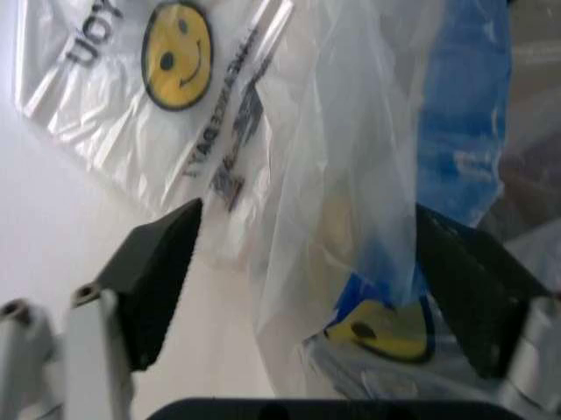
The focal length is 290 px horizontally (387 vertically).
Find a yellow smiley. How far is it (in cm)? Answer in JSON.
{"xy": [178, 41], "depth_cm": 35.6}
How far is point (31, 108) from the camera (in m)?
0.288
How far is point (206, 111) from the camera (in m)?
0.376
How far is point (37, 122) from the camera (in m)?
0.291
